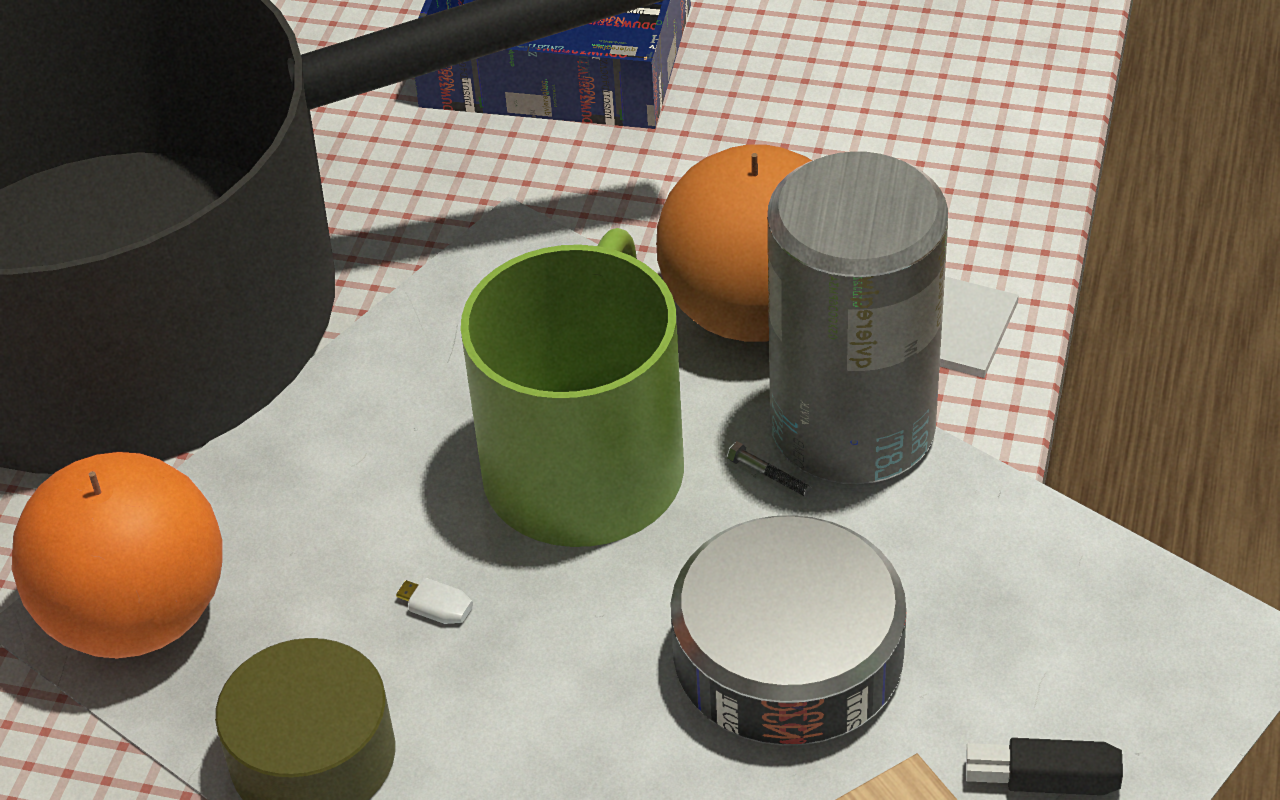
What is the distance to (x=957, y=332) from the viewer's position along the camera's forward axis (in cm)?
101.4

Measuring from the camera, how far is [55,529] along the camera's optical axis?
2.888 feet

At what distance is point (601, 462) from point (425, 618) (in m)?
0.09

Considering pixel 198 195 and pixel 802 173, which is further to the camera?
pixel 198 195

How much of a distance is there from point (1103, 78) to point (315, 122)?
0.36m

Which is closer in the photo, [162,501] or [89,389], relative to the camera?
[162,501]

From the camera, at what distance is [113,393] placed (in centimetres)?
95.6

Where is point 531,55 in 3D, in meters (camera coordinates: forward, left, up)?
(1.100, 0.049, 0.154)

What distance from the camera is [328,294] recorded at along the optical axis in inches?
40.82

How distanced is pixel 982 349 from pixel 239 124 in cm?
34.2

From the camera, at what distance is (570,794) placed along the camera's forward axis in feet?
2.86

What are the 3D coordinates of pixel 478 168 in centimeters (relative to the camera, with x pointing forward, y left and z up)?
(110.5, 7.3, 10.4)

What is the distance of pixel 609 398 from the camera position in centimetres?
89.3

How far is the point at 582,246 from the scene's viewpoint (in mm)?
942

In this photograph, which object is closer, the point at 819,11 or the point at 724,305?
the point at 724,305

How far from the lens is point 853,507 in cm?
95.7

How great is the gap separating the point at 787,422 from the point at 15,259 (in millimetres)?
357
